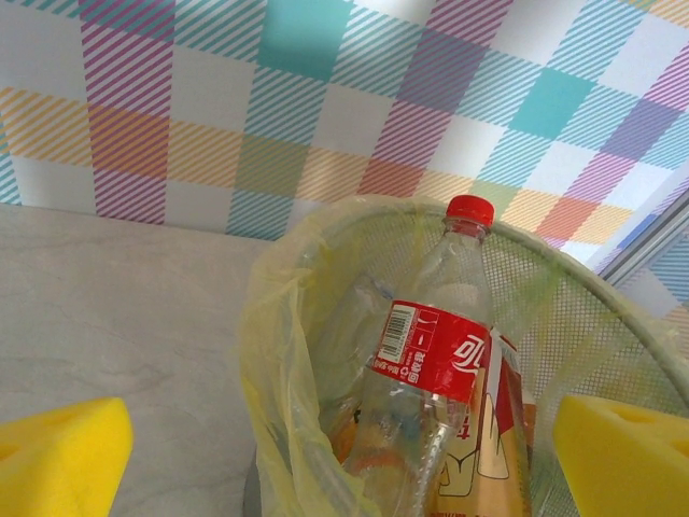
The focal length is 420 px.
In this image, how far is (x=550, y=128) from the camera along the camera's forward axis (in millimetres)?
601

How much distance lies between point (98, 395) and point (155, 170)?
283mm

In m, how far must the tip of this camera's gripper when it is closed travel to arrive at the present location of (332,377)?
0.25

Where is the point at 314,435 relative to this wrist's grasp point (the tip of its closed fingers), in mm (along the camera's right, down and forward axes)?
(-10, 33, 71)

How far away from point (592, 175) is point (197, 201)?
619 mm

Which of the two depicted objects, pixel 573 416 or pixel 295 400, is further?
pixel 295 400

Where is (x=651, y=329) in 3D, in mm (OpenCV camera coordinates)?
(218, 48, 290)

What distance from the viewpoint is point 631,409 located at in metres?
0.08

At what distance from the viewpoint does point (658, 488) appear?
0.07 meters

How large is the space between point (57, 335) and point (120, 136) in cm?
24.0

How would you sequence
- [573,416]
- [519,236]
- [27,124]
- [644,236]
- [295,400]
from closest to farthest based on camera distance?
[573,416]
[295,400]
[519,236]
[27,124]
[644,236]

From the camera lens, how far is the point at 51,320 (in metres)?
0.46

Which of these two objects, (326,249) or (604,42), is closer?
(326,249)

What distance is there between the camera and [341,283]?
1.014 feet

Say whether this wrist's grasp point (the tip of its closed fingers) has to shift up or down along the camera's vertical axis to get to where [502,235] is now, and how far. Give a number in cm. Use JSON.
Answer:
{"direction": "up", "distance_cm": 5.4}

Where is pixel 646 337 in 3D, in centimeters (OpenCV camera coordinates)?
(21.3, 5.4, 28.9)

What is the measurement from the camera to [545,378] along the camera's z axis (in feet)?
1.14

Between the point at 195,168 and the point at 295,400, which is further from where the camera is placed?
the point at 195,168

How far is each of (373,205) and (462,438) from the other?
0.16 meters

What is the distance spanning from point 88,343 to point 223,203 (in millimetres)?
250

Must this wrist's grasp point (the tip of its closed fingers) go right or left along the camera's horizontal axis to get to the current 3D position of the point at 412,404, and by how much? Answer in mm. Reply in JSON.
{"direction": "right", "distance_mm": 42}

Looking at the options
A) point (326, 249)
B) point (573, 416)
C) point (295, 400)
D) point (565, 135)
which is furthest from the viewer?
point (565, 135)

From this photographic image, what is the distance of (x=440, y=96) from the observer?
0.54 meters

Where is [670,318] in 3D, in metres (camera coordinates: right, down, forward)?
(0.616, 0.108, 0.776)

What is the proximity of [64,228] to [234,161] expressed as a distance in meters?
0.24

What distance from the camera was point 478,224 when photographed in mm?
273

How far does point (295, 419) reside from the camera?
161 millimetres
